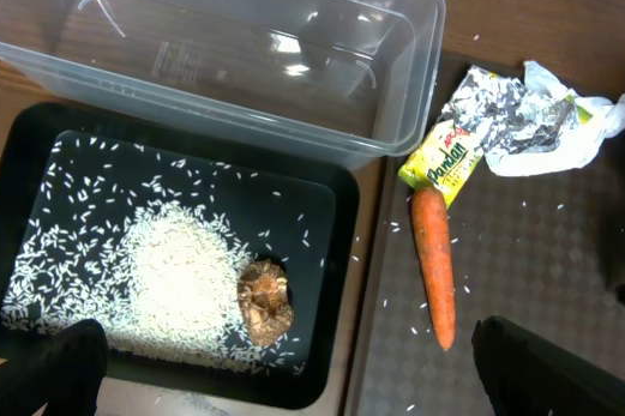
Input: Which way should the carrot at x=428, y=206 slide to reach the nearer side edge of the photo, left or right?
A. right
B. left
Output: A.
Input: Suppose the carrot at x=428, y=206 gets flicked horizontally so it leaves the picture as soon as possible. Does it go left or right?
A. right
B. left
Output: A.
